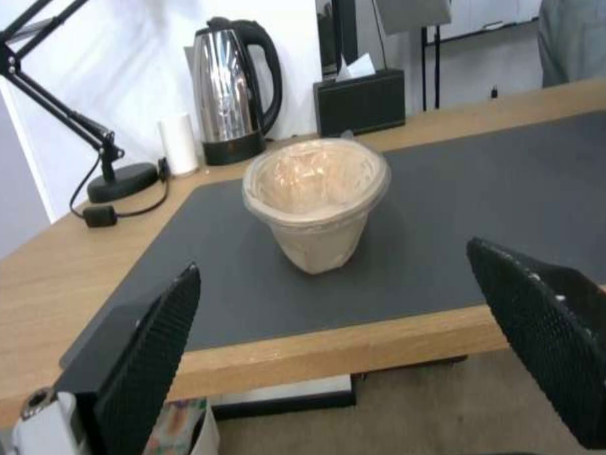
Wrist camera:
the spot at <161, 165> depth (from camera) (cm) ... 72.1
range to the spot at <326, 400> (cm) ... 123.3
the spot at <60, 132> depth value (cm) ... 88.1
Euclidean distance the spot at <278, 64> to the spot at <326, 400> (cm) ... 93.5
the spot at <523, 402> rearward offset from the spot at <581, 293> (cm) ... 102.3
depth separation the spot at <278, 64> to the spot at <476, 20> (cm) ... 170.1
